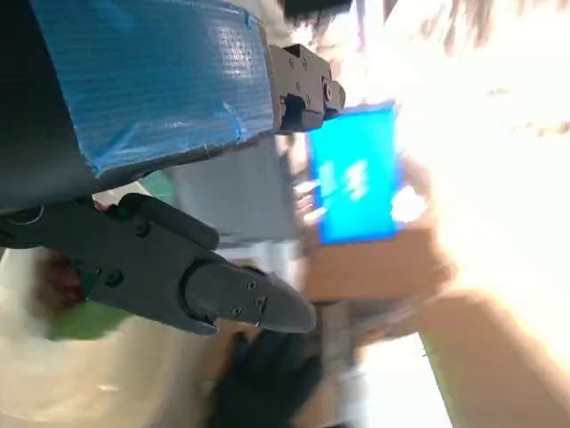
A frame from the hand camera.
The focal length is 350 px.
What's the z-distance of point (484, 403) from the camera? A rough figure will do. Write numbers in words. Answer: six feet
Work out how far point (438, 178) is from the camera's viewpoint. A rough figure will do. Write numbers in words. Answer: nine feet
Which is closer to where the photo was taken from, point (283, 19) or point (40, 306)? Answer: point (40, 306)
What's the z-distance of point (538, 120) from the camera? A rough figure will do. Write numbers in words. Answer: nine feet
